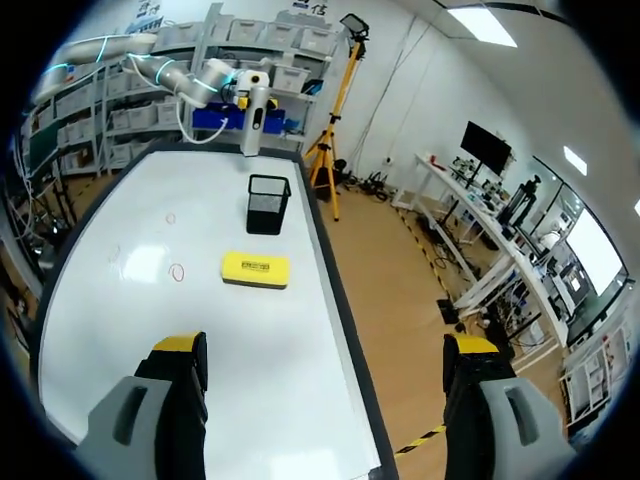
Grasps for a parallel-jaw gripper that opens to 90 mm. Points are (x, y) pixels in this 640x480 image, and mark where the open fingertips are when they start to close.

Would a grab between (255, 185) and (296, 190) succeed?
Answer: No

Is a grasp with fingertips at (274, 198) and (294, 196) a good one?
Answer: Yes

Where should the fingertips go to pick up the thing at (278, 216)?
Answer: [[245, 196], [290, 199]]

